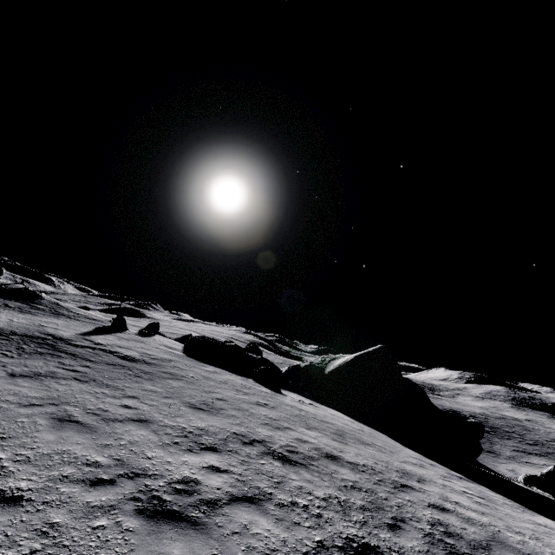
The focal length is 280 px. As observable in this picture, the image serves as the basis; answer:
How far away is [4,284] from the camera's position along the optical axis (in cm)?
3056

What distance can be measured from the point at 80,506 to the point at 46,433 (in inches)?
109

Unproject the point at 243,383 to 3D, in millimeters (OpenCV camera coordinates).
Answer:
(-2062, 6394, 16703)

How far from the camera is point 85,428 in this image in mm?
6746

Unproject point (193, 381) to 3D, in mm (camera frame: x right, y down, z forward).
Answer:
(-4260, 5275, 14125)

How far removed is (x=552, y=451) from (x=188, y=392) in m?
60.0

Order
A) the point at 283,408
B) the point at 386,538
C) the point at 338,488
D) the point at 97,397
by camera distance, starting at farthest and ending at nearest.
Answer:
the point at 283,408 > the point at 97,397 > the point at 338,488 > the point at 386,538

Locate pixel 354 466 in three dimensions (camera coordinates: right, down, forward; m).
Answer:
(2.38, 5.85, 8.61)

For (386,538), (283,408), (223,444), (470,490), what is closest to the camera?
(386,538)

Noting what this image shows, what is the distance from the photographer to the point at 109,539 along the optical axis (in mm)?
3836

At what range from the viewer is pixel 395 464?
33.9 ft

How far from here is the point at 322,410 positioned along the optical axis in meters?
16.7

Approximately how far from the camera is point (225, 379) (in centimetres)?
1658

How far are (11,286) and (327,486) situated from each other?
39.3 meters

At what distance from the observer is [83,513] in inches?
164

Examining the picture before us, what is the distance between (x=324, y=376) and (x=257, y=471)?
18816 mm

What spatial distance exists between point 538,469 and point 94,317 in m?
57.5

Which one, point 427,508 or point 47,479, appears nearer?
point 47,479

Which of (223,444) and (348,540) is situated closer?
(348,540)

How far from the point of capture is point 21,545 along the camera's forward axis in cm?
347

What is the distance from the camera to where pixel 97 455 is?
5.75 metres

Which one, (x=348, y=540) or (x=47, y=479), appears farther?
(x=348, y=540)

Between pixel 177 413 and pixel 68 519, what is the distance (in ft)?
17.5
